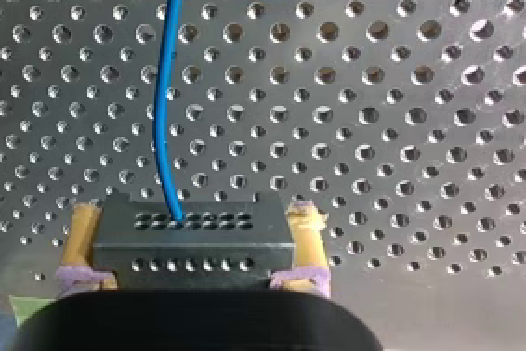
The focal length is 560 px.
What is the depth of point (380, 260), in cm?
29.7
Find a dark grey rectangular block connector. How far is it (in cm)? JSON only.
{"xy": [222, 249], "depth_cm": 10.7}
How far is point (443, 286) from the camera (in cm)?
29.9
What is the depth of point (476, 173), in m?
0.26
